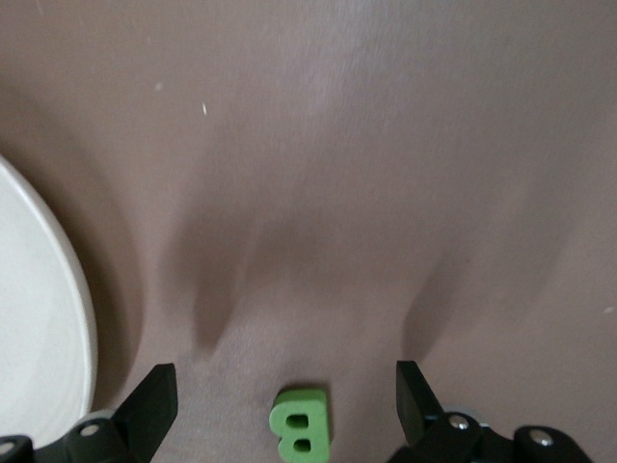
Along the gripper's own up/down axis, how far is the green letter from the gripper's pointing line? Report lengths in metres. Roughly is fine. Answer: Down 0.02 m.
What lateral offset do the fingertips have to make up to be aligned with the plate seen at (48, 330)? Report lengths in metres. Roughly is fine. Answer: Left 0.11 m.
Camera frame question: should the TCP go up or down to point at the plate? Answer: Up.
